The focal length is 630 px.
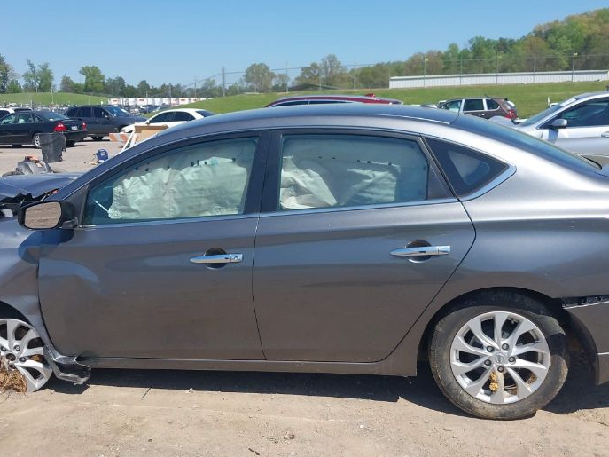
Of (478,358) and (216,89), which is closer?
(478,358)

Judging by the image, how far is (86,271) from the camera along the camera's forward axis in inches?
149

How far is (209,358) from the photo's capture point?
3.78 meters

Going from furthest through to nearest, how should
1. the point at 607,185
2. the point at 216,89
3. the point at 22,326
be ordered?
the point at 216,89 > the point at 22,326 > the point at 607,185

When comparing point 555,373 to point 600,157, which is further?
point 600,157

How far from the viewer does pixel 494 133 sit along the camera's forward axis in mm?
3650

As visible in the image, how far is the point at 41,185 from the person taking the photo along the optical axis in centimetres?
537

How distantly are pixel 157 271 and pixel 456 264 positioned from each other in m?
1.69

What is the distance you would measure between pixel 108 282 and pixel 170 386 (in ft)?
2.90

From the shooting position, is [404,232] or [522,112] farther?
[522,112]

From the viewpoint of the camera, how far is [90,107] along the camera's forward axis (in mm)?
29423

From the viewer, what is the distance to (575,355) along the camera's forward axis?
3.89 m

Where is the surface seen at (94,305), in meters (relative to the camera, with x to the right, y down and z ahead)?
(-1.26, 0.46, 3.80)

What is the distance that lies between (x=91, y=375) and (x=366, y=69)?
189 feet

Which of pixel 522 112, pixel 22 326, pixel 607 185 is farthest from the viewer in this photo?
pixel 522 112

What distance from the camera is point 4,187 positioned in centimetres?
523

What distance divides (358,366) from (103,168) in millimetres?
1952

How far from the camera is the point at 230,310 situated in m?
3.62

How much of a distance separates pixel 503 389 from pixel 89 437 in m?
2.34

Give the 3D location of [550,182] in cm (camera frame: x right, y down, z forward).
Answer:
(133, -25, 340)

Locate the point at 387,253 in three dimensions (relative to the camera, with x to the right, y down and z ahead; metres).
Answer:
(0.45, 0.13, 3.41)

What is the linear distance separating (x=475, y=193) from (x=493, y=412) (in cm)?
123

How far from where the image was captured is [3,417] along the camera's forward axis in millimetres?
3900
